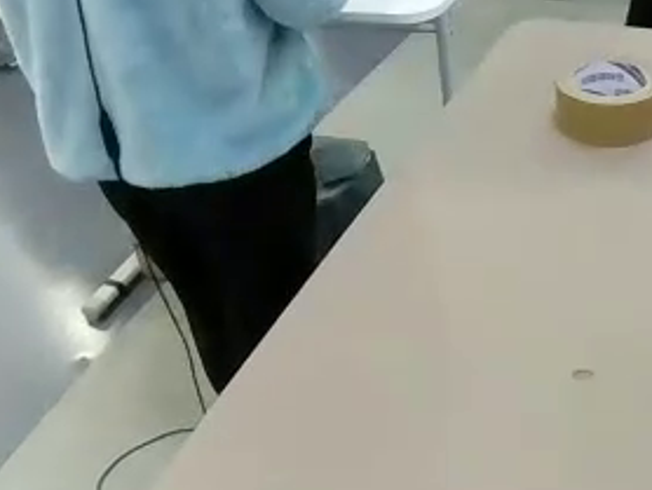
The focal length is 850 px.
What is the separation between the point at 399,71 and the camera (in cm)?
297.3

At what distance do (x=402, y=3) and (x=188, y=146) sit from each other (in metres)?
0.416

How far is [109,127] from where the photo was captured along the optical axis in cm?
100.2

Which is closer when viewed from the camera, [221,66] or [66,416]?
[221,66]

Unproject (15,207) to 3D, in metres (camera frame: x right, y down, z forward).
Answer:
(-1.027, -0.126, 2.673)

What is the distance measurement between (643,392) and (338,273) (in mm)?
269

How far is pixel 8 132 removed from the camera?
314.6 centimetres

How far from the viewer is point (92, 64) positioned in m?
0.941

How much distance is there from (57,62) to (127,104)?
0.106 meters

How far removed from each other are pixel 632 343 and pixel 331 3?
512 millimetres

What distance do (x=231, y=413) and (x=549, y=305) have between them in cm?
24.9

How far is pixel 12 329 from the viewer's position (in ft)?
7.117

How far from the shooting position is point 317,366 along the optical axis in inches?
24.17

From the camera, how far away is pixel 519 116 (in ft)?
2.800

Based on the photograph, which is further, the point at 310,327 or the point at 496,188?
the point at 496,188

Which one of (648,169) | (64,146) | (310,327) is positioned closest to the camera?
(310,327)

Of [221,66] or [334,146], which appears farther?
[334,146]

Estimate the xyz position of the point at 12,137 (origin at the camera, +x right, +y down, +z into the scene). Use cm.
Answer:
(-120.7, -40.9, 309.5)

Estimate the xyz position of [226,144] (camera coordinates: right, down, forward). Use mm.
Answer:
(-117, -115, 972)

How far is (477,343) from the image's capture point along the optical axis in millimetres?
604

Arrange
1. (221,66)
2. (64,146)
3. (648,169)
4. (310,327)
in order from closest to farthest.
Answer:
(310,327), (648,169), (221,66), (64,146)

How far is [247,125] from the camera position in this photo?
3.177 ft

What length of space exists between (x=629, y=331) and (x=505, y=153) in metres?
0.268
